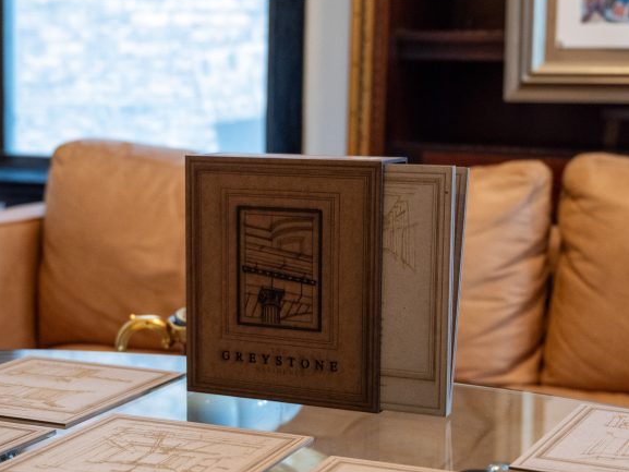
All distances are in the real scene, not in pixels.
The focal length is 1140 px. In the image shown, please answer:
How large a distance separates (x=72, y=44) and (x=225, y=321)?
7.63 feet

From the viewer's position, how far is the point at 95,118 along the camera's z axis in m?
3.23

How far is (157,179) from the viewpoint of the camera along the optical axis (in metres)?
2.38

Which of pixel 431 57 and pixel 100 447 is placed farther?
pixel 431 57

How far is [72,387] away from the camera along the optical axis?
112 cm

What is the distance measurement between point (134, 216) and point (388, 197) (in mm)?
1383

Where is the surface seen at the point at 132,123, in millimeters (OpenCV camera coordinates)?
(-510, -314, 3195)

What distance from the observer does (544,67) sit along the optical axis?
2495mm

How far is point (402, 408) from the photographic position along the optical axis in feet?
3.39

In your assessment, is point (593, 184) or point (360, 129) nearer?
point (593, 184)

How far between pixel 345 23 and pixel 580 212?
102 centimetres

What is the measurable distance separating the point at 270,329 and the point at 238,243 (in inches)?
3.4

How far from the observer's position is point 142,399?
1.10 meters

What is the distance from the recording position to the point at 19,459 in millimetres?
880

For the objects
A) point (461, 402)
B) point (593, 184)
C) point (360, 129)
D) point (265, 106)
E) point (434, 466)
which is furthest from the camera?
point (265, 106)

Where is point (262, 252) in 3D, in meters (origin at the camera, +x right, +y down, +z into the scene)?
(-0.05, 0.02, 1.06)

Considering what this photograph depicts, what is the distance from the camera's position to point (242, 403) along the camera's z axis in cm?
109

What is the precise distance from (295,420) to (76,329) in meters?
1.42

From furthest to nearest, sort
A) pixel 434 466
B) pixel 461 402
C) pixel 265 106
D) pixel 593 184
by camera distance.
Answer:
pixel 265 106 → pixel 593 184 → pixel 461 402 → pixel 434 466

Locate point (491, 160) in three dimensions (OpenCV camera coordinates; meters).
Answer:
(0.39, -0.16, 2.50)

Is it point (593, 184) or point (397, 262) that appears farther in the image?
point (593, 184)

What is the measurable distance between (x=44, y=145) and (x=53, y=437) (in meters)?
2.45

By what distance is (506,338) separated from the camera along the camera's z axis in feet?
6.78
